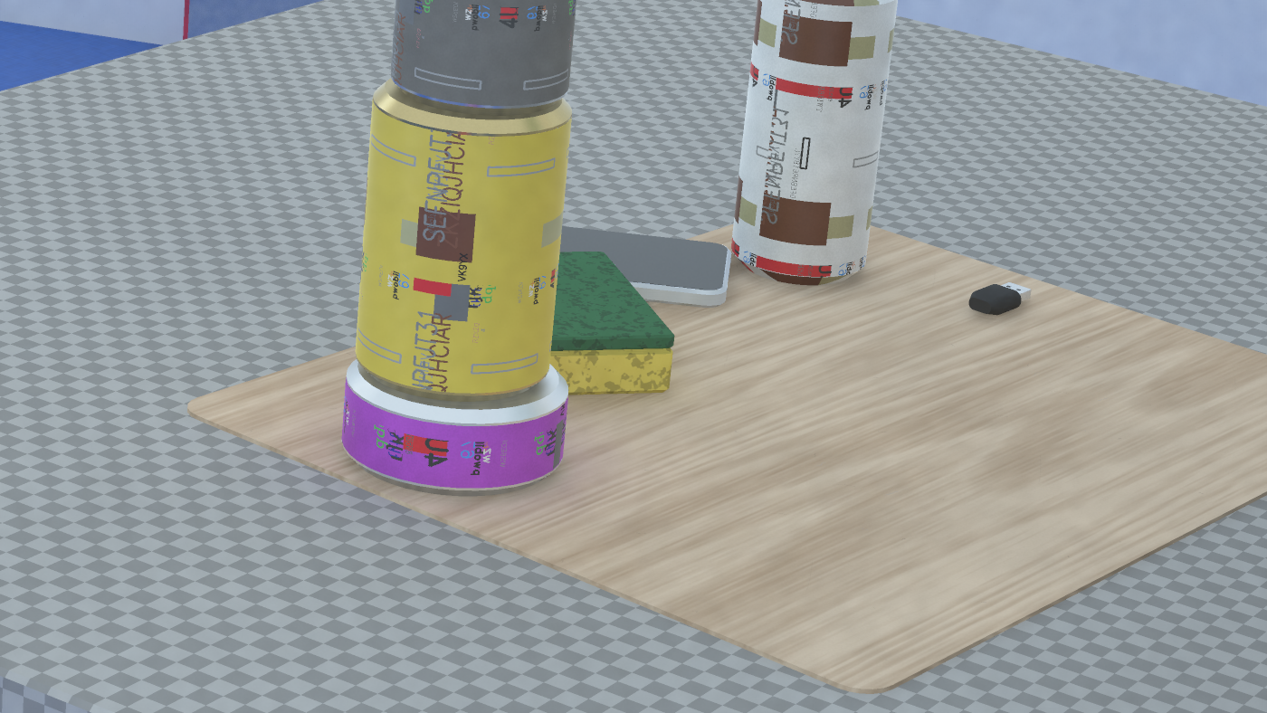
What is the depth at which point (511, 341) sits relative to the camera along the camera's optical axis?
1.305 metres

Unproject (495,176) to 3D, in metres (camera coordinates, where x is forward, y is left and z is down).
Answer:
(1.277, 0.050, -0.065)

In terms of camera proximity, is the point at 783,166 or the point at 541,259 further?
the point at 783,166

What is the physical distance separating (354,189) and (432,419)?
0.368 metres

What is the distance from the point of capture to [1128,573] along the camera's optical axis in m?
1.311

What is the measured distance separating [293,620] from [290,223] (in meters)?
0.419

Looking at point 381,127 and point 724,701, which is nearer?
point 724,701

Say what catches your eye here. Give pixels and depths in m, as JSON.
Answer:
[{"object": "plug", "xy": [998, 298], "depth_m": 1.559}]

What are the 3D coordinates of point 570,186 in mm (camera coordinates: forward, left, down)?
(1685, 30, -81)

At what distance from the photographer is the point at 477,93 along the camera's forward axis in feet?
4.166

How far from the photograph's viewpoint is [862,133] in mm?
1553

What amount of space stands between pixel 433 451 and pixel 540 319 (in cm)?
6.4

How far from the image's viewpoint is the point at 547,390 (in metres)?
1.330

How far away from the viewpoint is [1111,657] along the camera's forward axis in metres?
1.240

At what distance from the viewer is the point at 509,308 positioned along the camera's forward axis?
1299mm

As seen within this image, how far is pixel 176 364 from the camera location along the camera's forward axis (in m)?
1.421

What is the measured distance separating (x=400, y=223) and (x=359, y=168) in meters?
0.396

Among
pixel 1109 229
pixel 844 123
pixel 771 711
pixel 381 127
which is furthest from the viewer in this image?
pixel 1109 229
